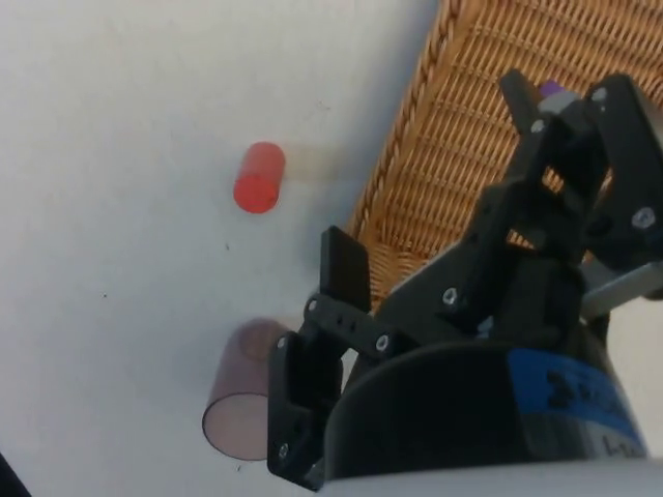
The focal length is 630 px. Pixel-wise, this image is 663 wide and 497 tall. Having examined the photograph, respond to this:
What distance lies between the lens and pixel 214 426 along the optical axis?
1.502ft

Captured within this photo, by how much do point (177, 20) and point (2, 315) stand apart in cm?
29.4

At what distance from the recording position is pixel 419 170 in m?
0.442

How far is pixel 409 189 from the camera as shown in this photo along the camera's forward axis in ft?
1.470

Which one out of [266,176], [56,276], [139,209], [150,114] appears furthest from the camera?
[56,276]

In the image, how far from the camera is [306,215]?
478mm

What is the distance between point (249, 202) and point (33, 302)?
238 millimetres

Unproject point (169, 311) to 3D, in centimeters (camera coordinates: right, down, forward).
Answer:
(-13.7, 4.3, 52.6)

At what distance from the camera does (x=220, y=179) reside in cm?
46.5

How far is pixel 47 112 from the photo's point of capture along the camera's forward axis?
0.441 m

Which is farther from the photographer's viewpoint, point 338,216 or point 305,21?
point 338,216

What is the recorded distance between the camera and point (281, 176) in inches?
16.91

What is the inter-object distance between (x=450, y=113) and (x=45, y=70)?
27.3 cm

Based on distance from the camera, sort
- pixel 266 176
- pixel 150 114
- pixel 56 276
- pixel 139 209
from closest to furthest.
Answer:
pixel 266 176, pixel 150 114, pixel 139 209, pixel 56 276

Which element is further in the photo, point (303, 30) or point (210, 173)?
point (210, 173)

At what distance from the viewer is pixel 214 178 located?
0.464 metres

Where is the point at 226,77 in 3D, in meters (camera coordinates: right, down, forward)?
(-0.072, -0.123, 0.426)

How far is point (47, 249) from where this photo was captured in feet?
1.633

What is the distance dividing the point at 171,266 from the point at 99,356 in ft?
0.390

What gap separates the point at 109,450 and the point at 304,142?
0.371m

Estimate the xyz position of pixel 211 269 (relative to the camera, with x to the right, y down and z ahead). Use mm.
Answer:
(-98, 8, 505)
